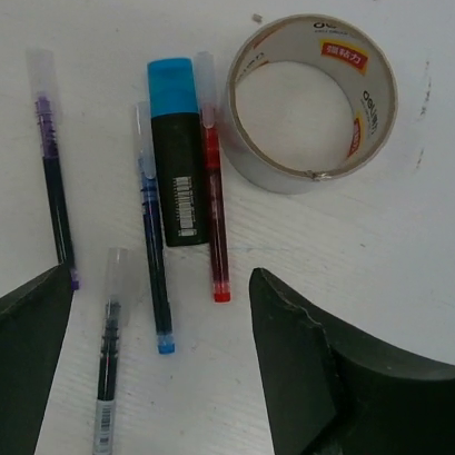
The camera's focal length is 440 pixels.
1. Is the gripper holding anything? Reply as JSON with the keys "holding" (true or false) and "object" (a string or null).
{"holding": false, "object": null}
2. From this vantage point, how far off is the blue-capped marker at x=176, y=179, in meters? Answer in JSON.
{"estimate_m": 0.240}
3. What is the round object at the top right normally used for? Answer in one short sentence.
It is a roll of tape, used for sticking or sealing things.
4. How far ahead of the fingertips is the grey tape roll at x=312, y=102, measured along the gripper's pointing direction, in meters? Answer in JSON.
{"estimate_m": 0.140}
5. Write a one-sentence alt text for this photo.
Several pens, a highlighter-style marker and a roll of tape lie on a white surface beneath a black gripper.
6. Checking alignment with the grey tape roll at x=312, y=102: does the arm go left or right? Answer in JSON.
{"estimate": "right"}
7. Work out how far left or right the blue-capped marker at x=176, y=179 is from the claw. Measure in meters. Answer in JSON. Positive means left.
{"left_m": -0.005}
